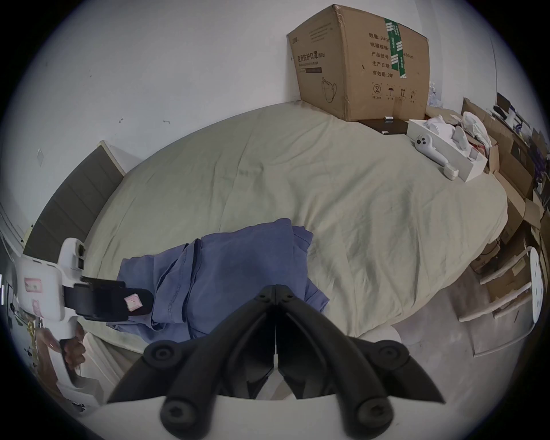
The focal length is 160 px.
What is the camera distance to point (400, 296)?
0.157 metres

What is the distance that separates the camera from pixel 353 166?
332mm

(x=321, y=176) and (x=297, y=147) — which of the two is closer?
(x=321, y=176)

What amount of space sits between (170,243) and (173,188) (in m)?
0.231

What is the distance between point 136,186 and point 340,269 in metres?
0.882

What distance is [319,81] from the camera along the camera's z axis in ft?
1.891

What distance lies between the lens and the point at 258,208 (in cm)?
30.4

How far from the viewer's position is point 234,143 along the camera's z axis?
548 mm

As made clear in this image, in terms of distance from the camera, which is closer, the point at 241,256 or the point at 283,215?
the point at 241,256

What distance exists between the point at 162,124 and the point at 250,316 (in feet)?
4.219

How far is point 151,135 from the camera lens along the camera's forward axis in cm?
84.6

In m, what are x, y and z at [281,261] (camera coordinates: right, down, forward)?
(0.008, 0.048, 0.186)

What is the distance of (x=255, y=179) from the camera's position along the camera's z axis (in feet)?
1.193

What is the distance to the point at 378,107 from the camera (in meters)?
0.475

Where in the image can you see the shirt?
(226, 267)

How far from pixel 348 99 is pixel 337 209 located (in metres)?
0.507

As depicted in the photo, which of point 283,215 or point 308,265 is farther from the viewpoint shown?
point 283,215

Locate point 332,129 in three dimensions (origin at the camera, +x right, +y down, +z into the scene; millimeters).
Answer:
(194, -305, 473)
